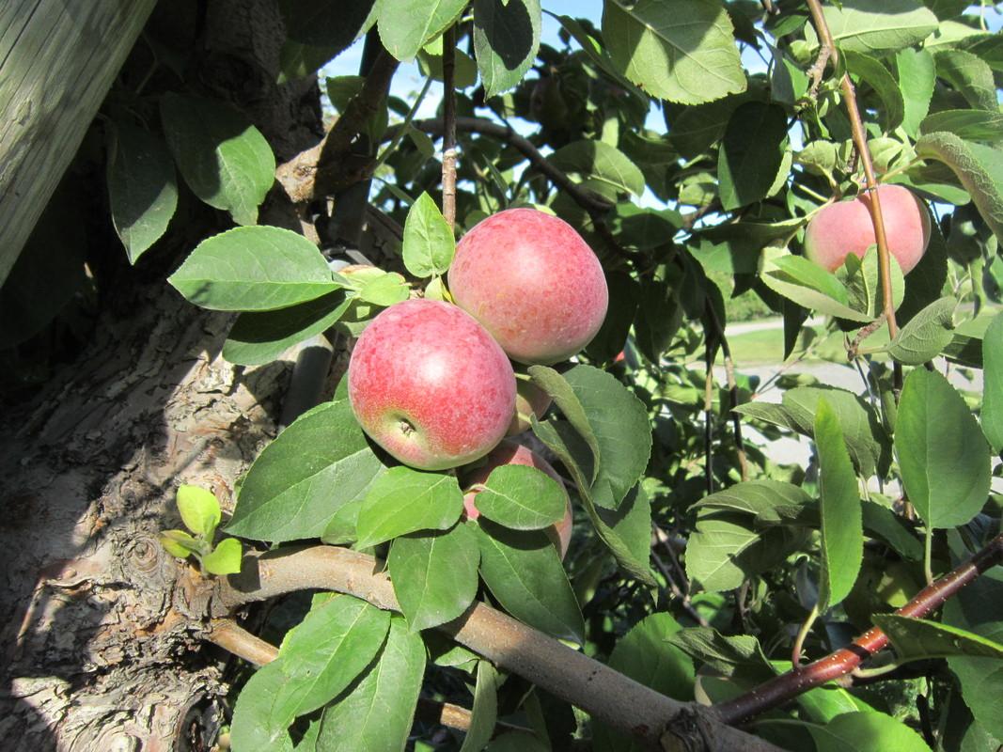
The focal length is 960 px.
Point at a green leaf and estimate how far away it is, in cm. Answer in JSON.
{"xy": [837, 510], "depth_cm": 38.0}
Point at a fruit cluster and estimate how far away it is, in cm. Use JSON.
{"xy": [472, 347], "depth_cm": 40.1}
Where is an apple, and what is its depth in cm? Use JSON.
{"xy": [430, 384], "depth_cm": 39.2}
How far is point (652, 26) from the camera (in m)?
0.495
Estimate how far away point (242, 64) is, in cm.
57.8
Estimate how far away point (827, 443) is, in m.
0.365
